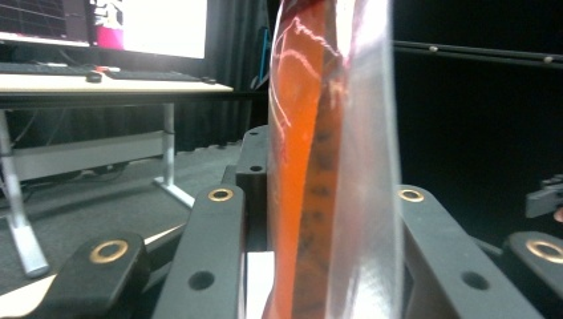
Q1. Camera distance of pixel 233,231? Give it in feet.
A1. 0.2 ft

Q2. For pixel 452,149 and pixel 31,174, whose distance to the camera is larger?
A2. Pixel 31,174

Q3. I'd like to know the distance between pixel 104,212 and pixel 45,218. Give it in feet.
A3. 0.9 ft

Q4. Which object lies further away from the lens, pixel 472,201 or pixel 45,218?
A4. Pixel 45,218

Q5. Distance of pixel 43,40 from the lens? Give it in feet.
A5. 4.0 ft

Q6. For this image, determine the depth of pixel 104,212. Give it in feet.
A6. 5.3 ft

